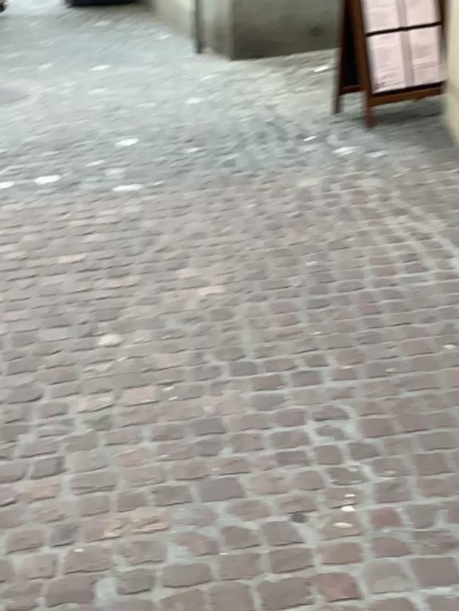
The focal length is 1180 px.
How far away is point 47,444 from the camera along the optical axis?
3115 mm

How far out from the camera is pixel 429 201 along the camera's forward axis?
15.9ft

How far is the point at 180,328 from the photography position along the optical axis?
3.78 metres

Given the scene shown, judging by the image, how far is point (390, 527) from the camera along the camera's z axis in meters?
2.68

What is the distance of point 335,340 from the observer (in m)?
3.64

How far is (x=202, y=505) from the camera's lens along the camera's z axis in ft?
9.22

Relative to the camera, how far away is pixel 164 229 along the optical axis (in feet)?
15.3

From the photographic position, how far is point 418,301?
3883 millimetres

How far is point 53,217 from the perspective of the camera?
4855 mm
